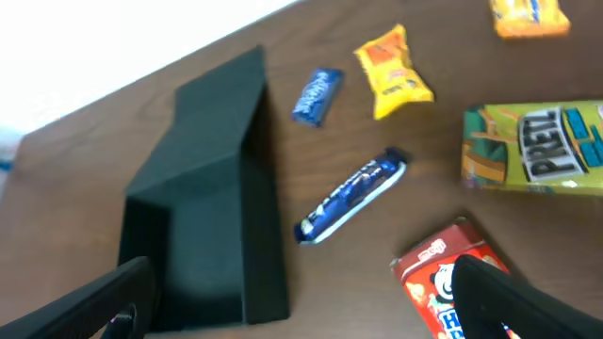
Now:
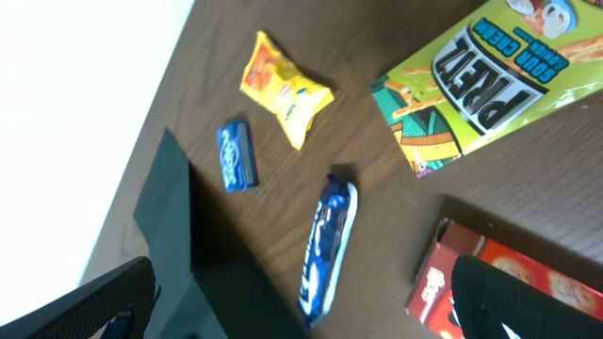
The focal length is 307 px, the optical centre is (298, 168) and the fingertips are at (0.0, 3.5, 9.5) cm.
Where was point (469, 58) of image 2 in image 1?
[550, 126]
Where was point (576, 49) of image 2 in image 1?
out of view
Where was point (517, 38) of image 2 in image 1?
[590, 131]
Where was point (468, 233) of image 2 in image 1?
[475, 234]
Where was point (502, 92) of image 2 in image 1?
[558, 158]
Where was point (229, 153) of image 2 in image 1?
[316, 89]
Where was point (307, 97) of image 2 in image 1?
[412, 88]
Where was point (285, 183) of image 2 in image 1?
[343, 138]
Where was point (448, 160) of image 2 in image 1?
[492, 181]
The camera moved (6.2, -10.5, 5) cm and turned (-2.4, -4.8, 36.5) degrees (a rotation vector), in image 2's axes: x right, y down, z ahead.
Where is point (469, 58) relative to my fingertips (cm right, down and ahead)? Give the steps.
In image 1: (550, 126)
Lens distortion: small
Corrected for the turn = (550, 126) rotated by (2.4, 4.8, -36.5) degrees = (512, -53)
Disparity in y = -53 - 58 = -111 px
Pixels from centre = -53 - 168 = -221 px
Depth = (focal length · move down - pixels from centre · move ahead) / disparity = (307 · (-10.5) - (-221) · 5) / (-111) = (-3223.5 - (-1105)) / (-111) = -2118.5 / (-111) = 19.1 cm
Right of the camera = (x - centre x) · depth / focal length = (469 - 298) · 19.1 / 307 = 10.6 cm
Down from the camera = (y - centre y) · depth / focal length = (58 - 168) · 19.1 / 307 = -6.8 cm
From the fingertips = (right, down, depth) - fingertips = (10.6, -6.8, 19.1) - (0.0, 3.5, 9.5) = (10.6, -10.3, 9.6) cm
Is that point where the fingertips would close? no
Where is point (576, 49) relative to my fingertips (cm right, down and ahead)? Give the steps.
In image 1: out of view, so can't triangulate
Depth by eye ≈ 15.8 cm
Right of the camera ≈ 14.5 cm
Down from the camera ≈ -6.2 cm
From the fingertips = (right, down, depth) - fingertips = (14.5, -6.2, 15.8) - (0.0, 3.5, 9.5) = (14.5, -9.7, 6.3) cm
Is that point where the fingertips would close? no
